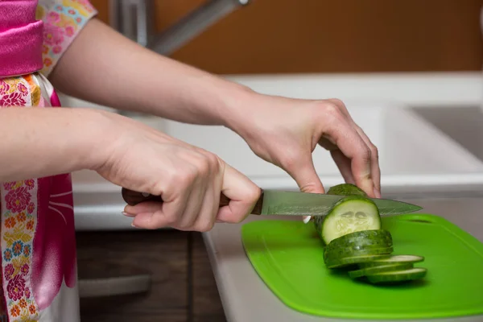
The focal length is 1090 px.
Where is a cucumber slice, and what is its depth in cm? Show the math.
Pixel: (356, 253)
Edges: (324, 257), (393, 249)
Apparent size = √((393 - 324)² + (257 - 249)²) = 69 px
Actual size ≈ 5.3 cm
Distance = focal length · actual size / apparent size = 1090 · 5.3 / 69 = 83.7 cm
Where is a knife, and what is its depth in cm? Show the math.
Pixel: (288, 202)
Edges: (124, 197), (421, 207)
Apparent size = √((421 - 124)² + (207 - 197)²) = 297 px
Actual size ≈ 23.2 cm
Distance = focal length · actual size / apparent size = 1090 · 23.2 / 297 = 85.1 cm
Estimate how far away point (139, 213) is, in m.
0.797
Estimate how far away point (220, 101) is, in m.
0.901
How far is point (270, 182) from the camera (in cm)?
101.9
